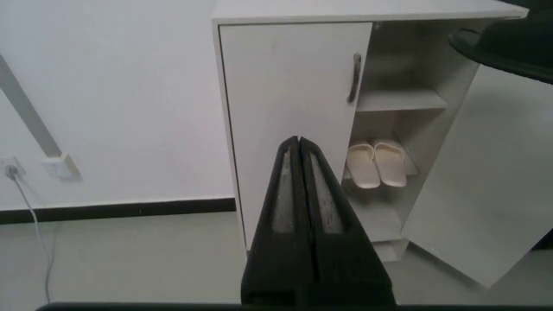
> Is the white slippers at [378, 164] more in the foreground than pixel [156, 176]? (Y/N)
Y.
